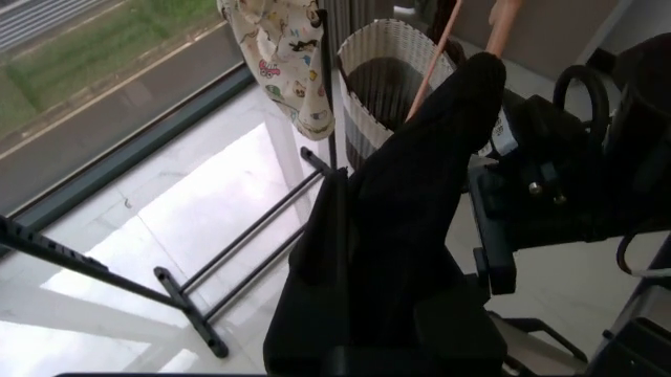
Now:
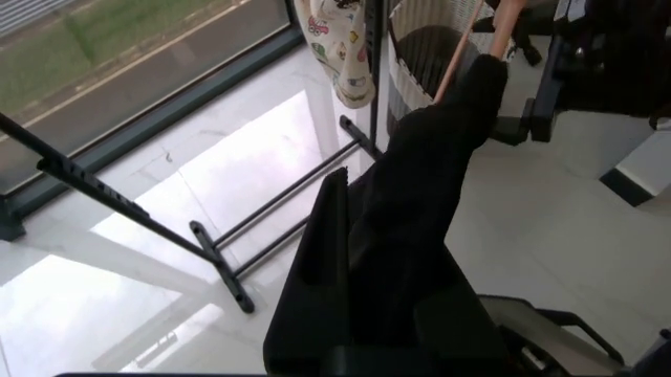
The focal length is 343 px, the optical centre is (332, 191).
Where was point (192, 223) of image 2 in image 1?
[156, 269]
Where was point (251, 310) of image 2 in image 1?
[224, 354]
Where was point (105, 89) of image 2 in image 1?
[55, 137]
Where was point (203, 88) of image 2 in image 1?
[161, 129]
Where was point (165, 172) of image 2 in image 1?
[123, 218]
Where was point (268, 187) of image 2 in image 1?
[235, 224]
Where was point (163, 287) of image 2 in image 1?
[128, 340]
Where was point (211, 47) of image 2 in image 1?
[166, 88]
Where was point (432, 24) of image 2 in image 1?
[379, 56]
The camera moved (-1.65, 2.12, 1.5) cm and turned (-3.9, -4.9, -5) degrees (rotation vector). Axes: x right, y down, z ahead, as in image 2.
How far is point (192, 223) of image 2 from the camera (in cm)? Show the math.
In image 1: (156, 269)
Lens distortion: small
Without the rotation = (156, 269) rotated by (3.9, 4.9, 5) degrees = (189, 229)
Parallax in y = 229 − 223 = 6 px, too small to triangulate
Depth ≈ 118.3 cm
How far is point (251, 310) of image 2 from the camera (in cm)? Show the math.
In image 1: (224, 354)
Lens distortion: small
Without the rotation = (224, 354) rotated by (3.9, 4.9, 5) degrees = (246, 315)
Parallax in x = 246 − 251 = -5 px, too small to triangulate
Depth ≈ 109.0 cm
